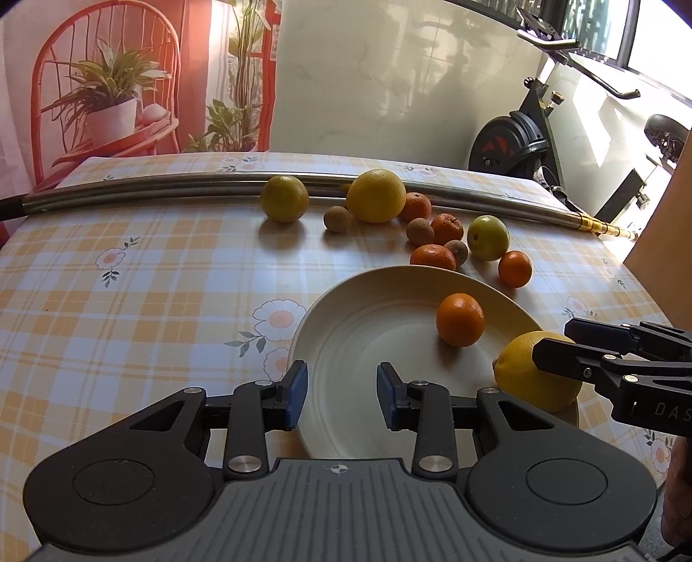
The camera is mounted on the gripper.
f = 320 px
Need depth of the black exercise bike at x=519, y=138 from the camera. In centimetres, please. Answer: around 103.1 centimetres
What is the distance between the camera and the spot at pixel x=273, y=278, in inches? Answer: around 10.1 inches
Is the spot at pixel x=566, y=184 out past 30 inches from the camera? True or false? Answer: true
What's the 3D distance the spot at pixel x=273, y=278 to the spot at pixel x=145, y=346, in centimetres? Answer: around 11.4 centimetres
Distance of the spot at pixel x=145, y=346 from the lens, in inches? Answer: around 7.5 inches
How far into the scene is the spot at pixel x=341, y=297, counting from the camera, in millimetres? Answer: around 220 millimetres
